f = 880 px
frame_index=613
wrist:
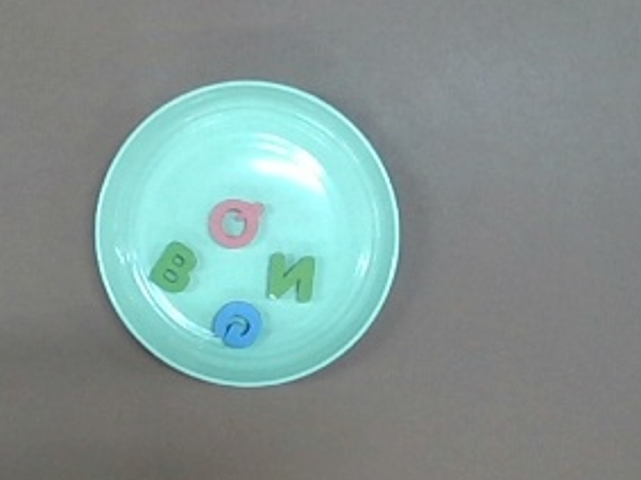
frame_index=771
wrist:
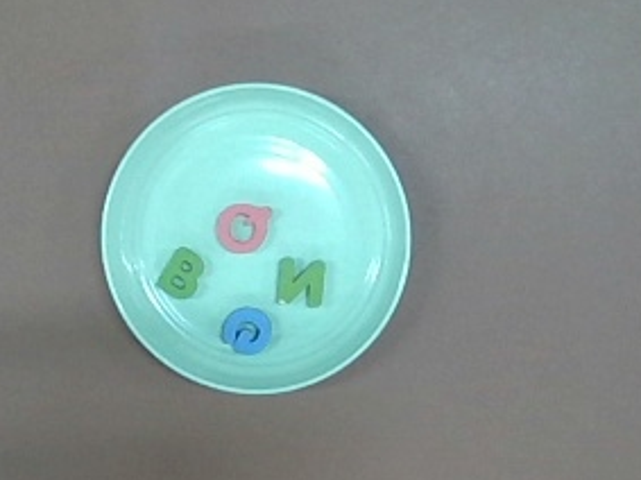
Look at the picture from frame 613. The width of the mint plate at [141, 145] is 0.198m.
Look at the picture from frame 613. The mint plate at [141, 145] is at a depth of 0.567m.
